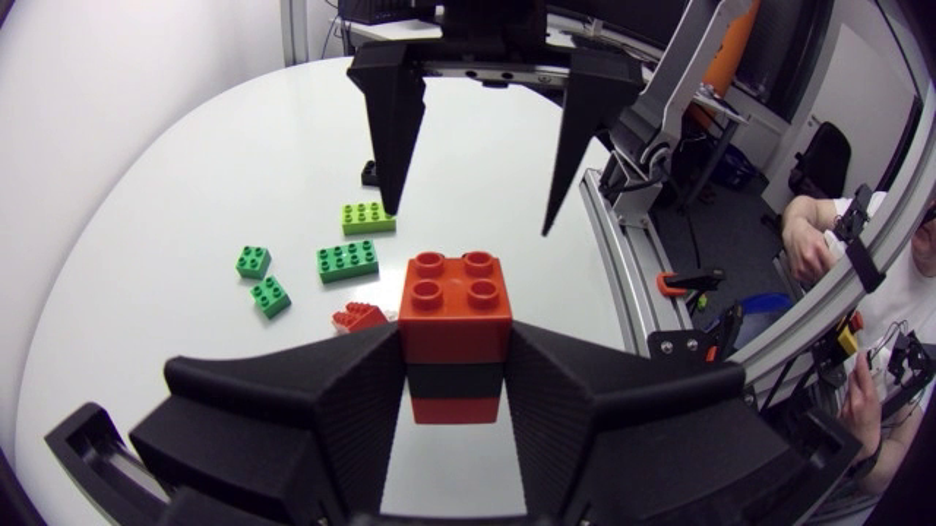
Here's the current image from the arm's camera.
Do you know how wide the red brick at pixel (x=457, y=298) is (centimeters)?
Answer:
Approximately 3.1 centimeters.
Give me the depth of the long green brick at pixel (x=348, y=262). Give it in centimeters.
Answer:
Approximately 33.3 centimeters.
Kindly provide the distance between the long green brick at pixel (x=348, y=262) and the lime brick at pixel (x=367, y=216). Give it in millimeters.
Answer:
Approximately 68 millimeters.
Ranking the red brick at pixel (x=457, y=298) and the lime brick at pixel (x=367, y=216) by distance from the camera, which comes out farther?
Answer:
The lime brick.
